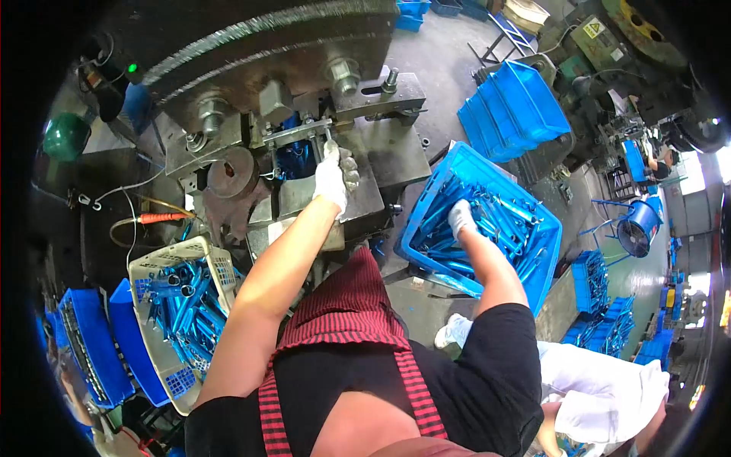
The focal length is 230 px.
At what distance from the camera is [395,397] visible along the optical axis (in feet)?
0.607

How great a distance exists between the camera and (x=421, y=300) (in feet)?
4.254

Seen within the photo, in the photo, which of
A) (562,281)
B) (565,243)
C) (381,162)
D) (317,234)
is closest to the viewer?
(317,234)

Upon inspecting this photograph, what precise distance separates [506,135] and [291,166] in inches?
50.19

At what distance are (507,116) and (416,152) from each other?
3.103 feet

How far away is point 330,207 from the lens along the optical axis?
1.180ft

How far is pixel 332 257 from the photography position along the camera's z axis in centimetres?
125.0

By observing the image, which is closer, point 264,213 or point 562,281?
point 264,213

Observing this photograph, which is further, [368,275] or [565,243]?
[565,243]

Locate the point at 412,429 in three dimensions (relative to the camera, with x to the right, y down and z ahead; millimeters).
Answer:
(26, 165, 148)

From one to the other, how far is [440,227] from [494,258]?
32.2 cm

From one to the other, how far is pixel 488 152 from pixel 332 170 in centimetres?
134.8

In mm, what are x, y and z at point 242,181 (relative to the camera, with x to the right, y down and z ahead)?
(-241, -97, 343)

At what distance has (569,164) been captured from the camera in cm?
165.8

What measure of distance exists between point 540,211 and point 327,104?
0.695 meters

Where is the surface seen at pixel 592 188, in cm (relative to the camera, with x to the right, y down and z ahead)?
(244.4, -56.9, 182.0)

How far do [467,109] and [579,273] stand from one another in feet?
5.029

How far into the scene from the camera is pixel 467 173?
68.6cm

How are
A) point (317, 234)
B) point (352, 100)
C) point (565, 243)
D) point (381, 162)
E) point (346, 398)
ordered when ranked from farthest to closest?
1. point (565, 243)
2. point (381, 162)
3. point (352, 100)
4. point (317, 234)
5. point (346, 398)

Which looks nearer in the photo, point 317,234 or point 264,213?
point 317,234

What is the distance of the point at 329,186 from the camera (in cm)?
35.9

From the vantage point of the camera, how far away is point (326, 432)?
14.1cm

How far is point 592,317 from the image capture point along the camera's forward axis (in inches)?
49.97
